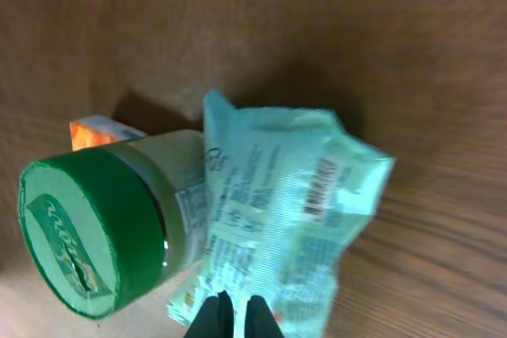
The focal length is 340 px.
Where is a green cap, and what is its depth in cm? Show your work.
Position in the image: (90, 220)
Edge pixels: (57, 156), (129, 301)
Size in pixels = √((129 − 57)² + (301 − 156)²) = 162 px
Real size ≈ 6.0 cm
Distance from the camera = focal length × real size ÷ size in pixels = 340 × 6.0 ÷ 162 = 12.6 cm
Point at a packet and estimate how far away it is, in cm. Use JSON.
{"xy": [294, 176], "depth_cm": 12.9}
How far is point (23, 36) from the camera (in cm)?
26.4
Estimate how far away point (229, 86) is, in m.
0.170
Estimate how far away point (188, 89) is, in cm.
18.5
